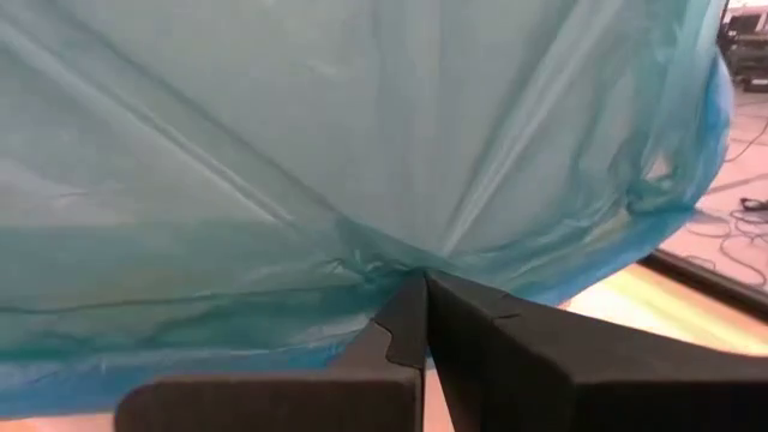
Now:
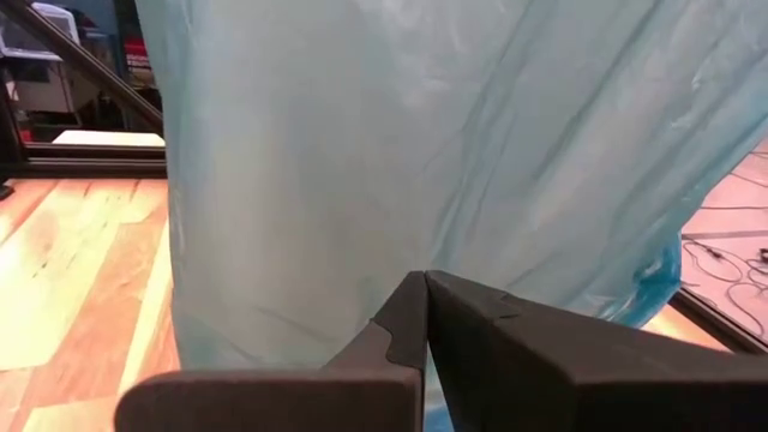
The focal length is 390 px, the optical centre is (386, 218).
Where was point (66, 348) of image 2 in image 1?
out of view
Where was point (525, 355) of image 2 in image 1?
on the gripper
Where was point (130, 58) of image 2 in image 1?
hidden
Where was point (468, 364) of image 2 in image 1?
on the gripper
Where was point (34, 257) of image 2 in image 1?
out of view
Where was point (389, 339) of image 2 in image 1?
on the gripper
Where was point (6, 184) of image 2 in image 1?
out of view
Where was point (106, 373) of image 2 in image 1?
out of view
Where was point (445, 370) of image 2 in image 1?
on the gripper
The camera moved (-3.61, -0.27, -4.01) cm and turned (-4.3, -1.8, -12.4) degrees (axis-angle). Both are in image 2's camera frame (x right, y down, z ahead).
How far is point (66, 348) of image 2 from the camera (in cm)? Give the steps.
In image 1: out of view, so can't triangulate
Estimated depth: about 28.1 cm
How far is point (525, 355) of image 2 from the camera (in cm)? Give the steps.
In image 1: it moves with the camera, so can't triangulate
Estimated depth: about 5.5 cm
